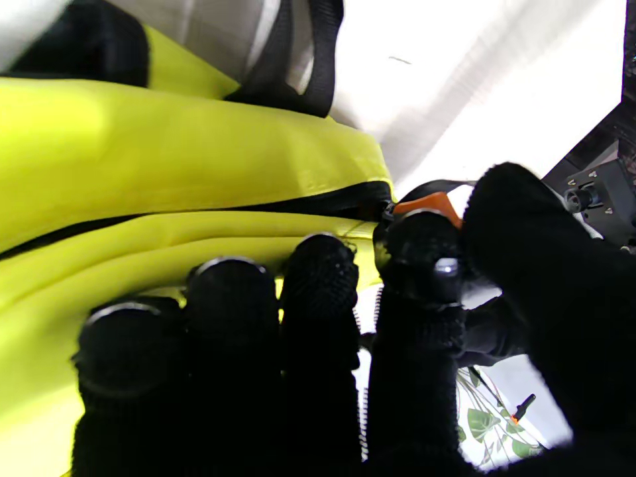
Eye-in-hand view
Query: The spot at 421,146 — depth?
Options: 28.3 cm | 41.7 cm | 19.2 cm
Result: 28.3 cm
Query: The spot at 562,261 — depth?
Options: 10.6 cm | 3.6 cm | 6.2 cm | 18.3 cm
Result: 6.2 cm
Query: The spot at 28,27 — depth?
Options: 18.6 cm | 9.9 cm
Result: 9.9 cm
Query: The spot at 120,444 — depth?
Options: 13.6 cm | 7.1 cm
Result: 7.1 cm
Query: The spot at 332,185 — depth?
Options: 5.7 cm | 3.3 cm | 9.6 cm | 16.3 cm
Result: 16.3 cm
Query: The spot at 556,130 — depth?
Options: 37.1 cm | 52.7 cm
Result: 52.7 cm
